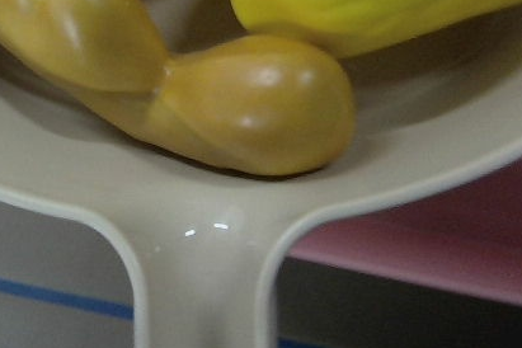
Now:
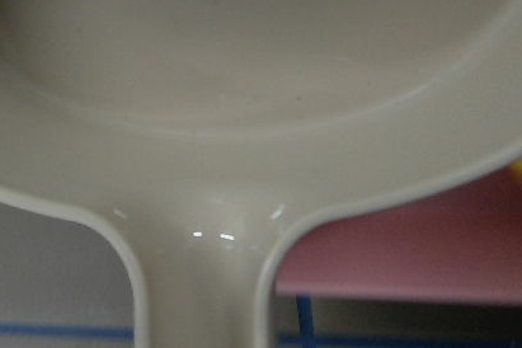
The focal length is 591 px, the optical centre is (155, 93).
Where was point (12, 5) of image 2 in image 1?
out of view
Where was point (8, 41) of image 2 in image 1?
out of view
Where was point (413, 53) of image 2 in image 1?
out of view
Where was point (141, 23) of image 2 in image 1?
out of view
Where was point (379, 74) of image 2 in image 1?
out of view
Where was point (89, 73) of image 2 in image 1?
out of view
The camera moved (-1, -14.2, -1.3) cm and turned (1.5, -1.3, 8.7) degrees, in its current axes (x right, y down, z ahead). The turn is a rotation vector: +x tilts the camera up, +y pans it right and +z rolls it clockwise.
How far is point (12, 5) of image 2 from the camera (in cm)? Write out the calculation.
Same point in image 1: out of view, so can't triangulate
Depth ≈ 20.0 cm
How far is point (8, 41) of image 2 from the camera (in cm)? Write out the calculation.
Same point in image 1: out of view, so can't triangulate
Depth ≈ 19.9 cm
